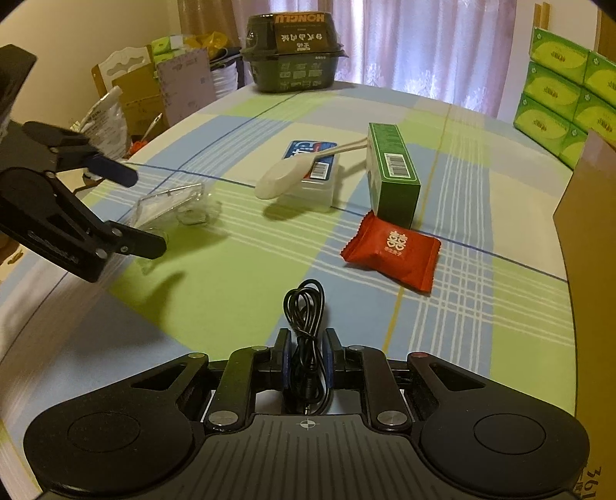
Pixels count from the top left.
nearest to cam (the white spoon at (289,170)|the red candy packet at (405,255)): the red candy packet
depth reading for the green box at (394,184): 20 cm
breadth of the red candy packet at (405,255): 4 cm
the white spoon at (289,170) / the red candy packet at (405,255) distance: 12 cm
